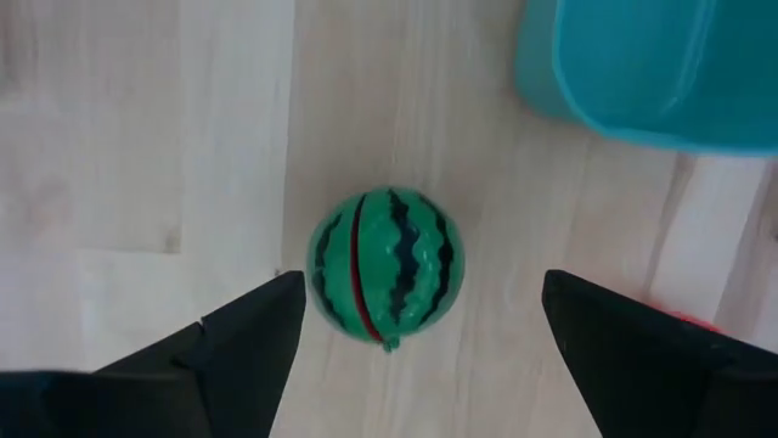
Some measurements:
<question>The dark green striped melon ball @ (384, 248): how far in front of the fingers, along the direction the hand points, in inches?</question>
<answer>roughly 1.0 inches</answer>
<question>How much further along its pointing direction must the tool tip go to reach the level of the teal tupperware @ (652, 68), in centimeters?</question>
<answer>roughly 9.7 centimeters</answer>
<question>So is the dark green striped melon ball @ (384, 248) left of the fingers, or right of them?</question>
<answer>left</answer>
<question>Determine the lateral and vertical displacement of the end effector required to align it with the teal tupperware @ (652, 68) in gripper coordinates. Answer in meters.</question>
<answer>right 0.110 meters, up 0.061 meters</answer>
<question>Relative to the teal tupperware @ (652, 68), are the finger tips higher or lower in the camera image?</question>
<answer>lower</answer>
